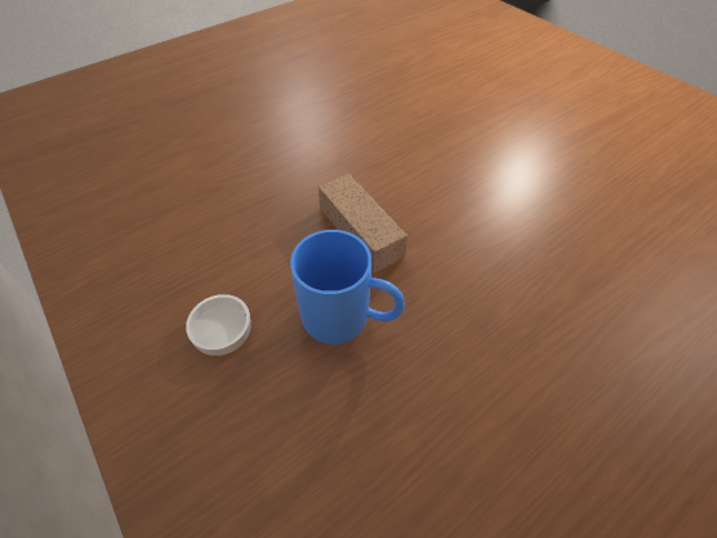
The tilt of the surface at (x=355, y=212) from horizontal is 0 degrees.
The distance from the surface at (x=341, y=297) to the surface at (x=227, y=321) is 0.160 m.
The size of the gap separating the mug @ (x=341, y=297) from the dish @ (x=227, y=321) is 0.055 m.
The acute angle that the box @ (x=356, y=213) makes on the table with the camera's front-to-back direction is 33 degrees.
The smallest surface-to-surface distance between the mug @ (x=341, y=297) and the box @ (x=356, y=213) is 0.034 m.
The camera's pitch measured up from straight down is 37 degrees.
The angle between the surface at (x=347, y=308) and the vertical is 1 degree.
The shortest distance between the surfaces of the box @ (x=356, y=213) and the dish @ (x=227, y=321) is 0.152 m.
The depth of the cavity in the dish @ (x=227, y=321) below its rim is 0.013 m.
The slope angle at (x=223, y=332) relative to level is 0 degrees.
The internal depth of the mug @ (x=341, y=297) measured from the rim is 0.099 m.
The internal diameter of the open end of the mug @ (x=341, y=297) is 0.074 m.
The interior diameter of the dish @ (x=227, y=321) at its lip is 0.062 m.
